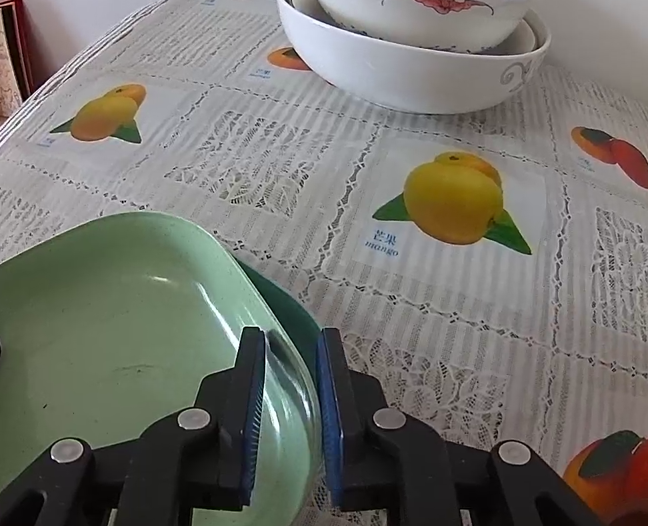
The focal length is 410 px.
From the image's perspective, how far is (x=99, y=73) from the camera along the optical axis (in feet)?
0.95

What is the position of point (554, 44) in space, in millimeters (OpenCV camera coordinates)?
(235, -210, 319)

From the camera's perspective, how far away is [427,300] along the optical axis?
0.19m

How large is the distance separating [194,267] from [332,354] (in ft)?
0.26

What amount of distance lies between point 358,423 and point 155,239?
0.386ft

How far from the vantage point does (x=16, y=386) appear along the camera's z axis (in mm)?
131

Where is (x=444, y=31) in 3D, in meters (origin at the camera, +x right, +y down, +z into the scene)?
(0.071, -0.128, 0.198)

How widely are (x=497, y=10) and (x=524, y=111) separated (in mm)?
110

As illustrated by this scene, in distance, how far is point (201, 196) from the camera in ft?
0.71

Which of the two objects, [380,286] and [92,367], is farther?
[380,286]

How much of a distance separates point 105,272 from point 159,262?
25mm

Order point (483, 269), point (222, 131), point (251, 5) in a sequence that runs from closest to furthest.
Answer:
point (483, 269) < point (222, 131) < point (251, 5)

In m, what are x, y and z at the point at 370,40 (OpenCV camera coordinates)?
(0.026, -0.114, 0.190)

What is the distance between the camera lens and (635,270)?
0.655 ft

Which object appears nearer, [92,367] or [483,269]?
[92,367]

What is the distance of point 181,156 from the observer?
0.766ft

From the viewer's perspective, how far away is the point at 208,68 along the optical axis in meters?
0.29

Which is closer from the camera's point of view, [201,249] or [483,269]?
[201,249]

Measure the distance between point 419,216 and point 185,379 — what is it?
140 millimetres

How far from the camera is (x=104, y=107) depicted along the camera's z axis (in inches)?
10.35

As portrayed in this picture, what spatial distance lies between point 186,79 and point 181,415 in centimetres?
27.8

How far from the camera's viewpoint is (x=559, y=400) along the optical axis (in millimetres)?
162

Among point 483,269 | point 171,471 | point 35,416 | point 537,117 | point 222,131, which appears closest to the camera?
point 171,471
